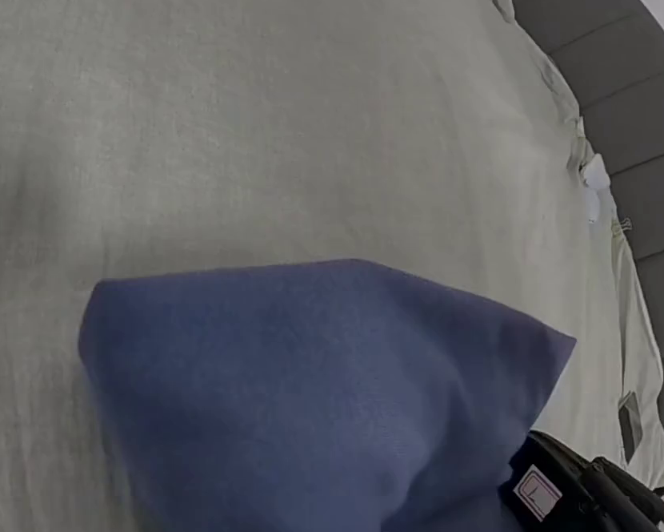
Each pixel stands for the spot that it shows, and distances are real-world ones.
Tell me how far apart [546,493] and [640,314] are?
0.59m

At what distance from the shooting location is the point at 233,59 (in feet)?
0.58

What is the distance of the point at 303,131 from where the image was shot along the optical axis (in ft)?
0.63

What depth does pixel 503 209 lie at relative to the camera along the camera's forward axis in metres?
0.34

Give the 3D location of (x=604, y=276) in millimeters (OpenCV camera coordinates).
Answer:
(382, 1, 568)

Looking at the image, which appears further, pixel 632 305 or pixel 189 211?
pixel 632 305

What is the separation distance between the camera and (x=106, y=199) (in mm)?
116

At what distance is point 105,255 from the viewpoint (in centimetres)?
11.1

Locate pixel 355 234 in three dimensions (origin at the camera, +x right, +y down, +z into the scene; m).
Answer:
(0.010, -0.014, 0.193)

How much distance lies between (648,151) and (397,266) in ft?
2.41

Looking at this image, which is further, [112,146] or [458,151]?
[458,151]

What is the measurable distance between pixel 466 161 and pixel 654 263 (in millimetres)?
543

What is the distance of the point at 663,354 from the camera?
595mm

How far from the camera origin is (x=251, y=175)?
161mm

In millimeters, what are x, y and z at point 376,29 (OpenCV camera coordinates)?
(32, -166, 292)

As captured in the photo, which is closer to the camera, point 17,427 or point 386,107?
point 17,427

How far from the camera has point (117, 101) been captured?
0.426 ft

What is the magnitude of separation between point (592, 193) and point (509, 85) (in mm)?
205

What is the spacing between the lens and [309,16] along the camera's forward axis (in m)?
0.23

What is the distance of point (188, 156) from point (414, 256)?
0.401 ft

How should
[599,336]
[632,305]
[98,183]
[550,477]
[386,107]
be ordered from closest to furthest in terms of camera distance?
[98,183], [550,477], [386,107], [599,336], [632,305]

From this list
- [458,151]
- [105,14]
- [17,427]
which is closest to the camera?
[17,427]

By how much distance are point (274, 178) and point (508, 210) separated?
24.3 centimetres
